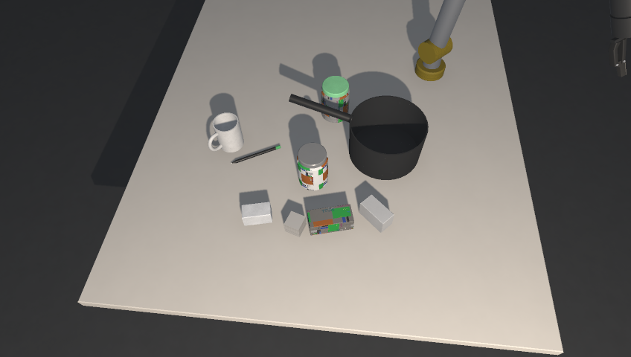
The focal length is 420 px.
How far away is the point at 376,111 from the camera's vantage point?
1.17 meters

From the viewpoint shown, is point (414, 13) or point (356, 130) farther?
point (414, 13)

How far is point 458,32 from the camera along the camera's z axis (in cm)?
144.0

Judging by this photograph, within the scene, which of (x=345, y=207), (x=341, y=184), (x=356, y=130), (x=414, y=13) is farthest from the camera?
(x=414, y=13)

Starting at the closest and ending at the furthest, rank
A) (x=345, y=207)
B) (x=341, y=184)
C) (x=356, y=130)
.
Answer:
(x=345, y=207), (x=341, y=184), (x=356, y=130)

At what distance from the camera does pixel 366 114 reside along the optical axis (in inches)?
45.80

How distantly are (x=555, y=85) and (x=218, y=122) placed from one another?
6.250ft

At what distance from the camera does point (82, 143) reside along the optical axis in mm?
2081

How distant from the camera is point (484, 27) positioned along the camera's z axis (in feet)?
4.76

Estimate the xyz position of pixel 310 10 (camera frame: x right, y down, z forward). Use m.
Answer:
(-0.018, -0.613, 1.529)

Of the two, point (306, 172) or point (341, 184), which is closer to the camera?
point (306, 172)

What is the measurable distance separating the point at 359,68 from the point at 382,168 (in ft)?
1.43

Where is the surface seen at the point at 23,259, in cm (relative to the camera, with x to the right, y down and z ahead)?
(-121.6, 33.9, 174.2)

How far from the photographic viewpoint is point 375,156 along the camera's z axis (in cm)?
103.4

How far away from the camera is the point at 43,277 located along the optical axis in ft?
5.57

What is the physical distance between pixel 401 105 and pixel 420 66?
24.1 centimetres

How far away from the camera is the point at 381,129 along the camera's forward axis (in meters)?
1.20

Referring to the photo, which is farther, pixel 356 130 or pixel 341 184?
pixel 356 130

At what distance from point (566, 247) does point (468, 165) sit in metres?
0.90

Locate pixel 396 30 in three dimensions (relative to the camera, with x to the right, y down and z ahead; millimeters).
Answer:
(283, -516, 1455)

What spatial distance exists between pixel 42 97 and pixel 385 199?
2.10 metres

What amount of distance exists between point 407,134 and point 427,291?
453 millimetres

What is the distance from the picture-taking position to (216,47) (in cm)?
143.0
